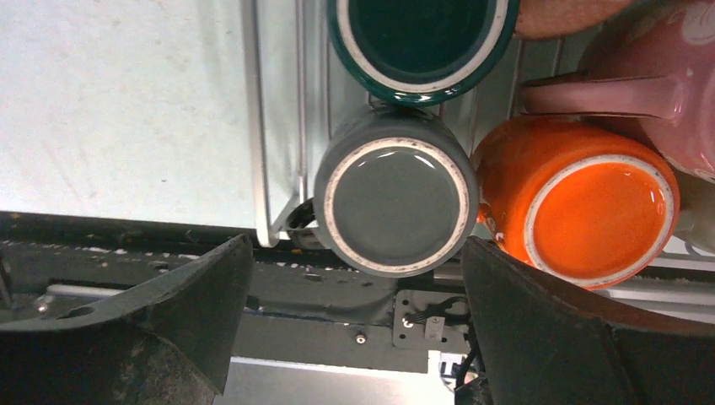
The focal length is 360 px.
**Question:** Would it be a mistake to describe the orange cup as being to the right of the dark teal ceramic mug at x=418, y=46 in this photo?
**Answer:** no

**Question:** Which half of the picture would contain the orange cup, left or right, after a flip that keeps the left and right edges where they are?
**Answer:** right

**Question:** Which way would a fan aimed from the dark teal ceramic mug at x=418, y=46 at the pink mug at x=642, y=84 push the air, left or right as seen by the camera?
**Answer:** right

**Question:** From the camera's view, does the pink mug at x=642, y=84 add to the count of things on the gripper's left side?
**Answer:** no

